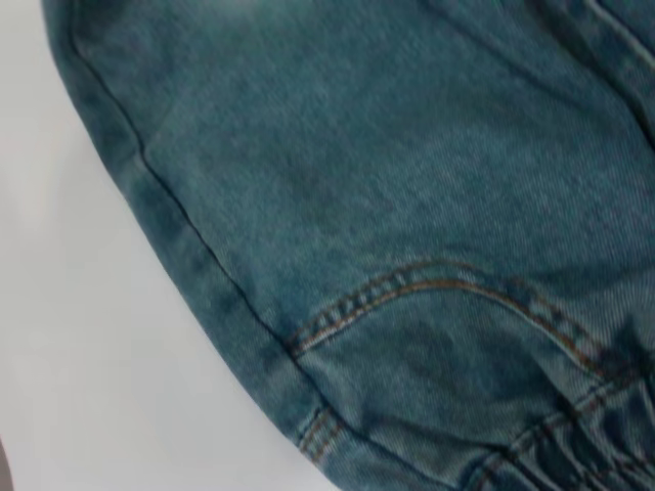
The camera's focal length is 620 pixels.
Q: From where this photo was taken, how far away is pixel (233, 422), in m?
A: 0.277
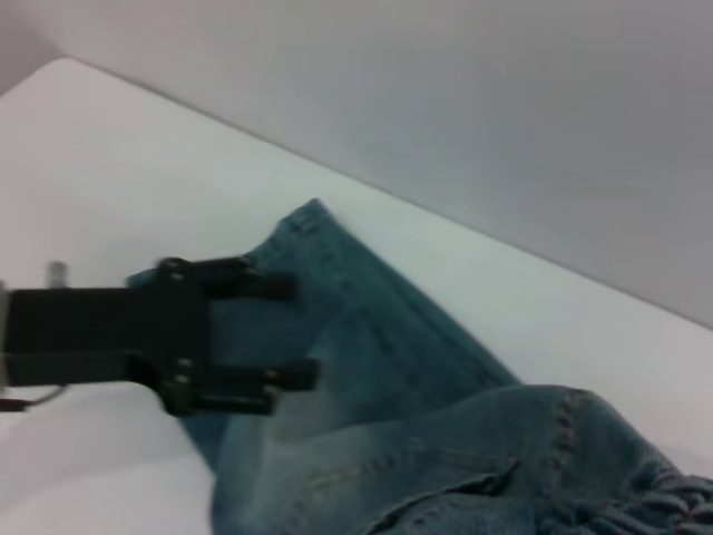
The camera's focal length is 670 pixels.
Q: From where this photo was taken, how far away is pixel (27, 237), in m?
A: 0.623
